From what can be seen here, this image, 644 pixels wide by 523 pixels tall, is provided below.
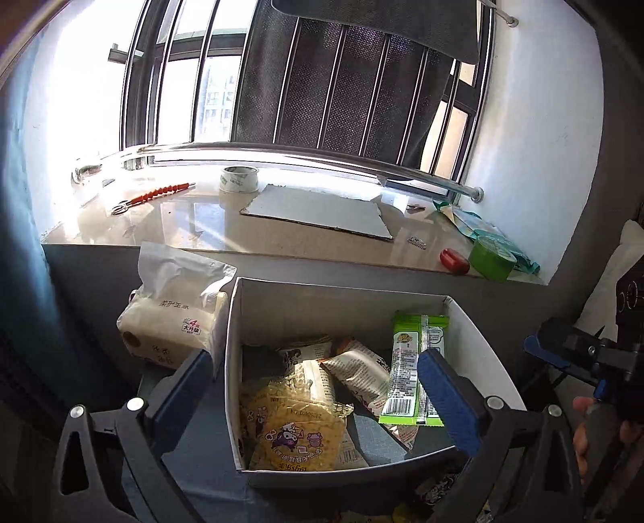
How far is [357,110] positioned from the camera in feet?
1.920

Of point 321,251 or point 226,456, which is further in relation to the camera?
point 321,251

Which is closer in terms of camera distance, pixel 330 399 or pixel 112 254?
pixel 330 399

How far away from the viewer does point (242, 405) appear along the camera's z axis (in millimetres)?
241

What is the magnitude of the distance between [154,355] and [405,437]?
0.326 metres

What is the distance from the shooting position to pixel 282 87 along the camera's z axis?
526 mm

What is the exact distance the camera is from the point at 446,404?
0.252 ft

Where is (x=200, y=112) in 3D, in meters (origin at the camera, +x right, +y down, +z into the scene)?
(-0.333, -0.475, 0.533)

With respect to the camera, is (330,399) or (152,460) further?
(330,399)

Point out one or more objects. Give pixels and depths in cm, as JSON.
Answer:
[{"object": "white cardboard box", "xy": [471, 349], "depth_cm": 26.6}, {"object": "tissue pack", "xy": [173, 317], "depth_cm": 25.0}, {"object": "yellow corn-snack pack", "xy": [298, 431], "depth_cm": 19.3}]

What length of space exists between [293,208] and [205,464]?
445 mm

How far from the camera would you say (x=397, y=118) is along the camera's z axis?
1.973 ft

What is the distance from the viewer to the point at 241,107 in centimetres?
54.9

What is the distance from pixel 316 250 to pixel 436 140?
2.089ft

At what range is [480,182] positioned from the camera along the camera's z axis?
734 millimetres

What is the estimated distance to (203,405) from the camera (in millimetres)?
248

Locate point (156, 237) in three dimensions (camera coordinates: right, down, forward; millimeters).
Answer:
(-243, -62, 316)

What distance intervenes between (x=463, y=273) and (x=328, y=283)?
245 mm
